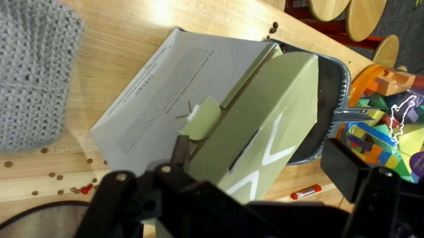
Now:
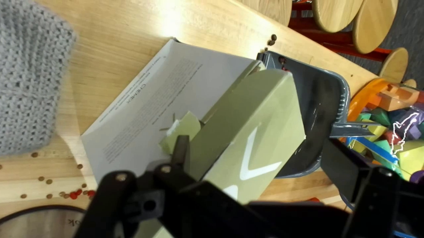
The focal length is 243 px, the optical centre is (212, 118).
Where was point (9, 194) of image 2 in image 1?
[20, 191]
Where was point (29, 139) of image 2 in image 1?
[40, 134]
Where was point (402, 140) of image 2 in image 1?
[402, 123]
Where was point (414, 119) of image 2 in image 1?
[412, 103]
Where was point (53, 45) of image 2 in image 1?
[62, 35]
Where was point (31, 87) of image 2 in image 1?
[41, 80]
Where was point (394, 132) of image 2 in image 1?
[392, 116]
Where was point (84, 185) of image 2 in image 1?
[95, 179]
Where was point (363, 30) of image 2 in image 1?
[355, 18]
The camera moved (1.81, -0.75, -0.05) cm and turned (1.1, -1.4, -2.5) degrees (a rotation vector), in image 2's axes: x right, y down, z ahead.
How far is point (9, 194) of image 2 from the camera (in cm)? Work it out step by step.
Match in image 1: (20, 191)
Lens distortion: small
Corrected for the turn = (20, 191) rotated by (-1.1, 1.4, 2.5) degrees = (25, 186)
Parallax in x = 25 - 9 = 16 px
Pixels from centre = 25 - 212 = -187 px
Depth = (focal length * move right - pixels from centre * move ahead) / parallax = (243 * 1.81 - (-187) * (-0.05)) / 16 = (439.83 - 9.35) / 16 = 430.48 / 16 = 26.9 cm
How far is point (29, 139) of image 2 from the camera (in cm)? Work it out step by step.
Match in image 1: (40, 134)
Lens distortion: small
Corrected for the turn = (40, 134) rotated by (-1.1, 1.4, 2.5) degrees = (48, 131)
Parallax in x = 48 - 29 = 19 px
Pixels from centre = 48 - 212 = -164 px
Depth = (focal length * move right - pixels from centre * move ahead) / parallax = (243 * 1.81 - (-164) * (-0.05)) / 19 = (439.83 - 8.2) / 19 = 431.63 / 19 = 22.7 cm
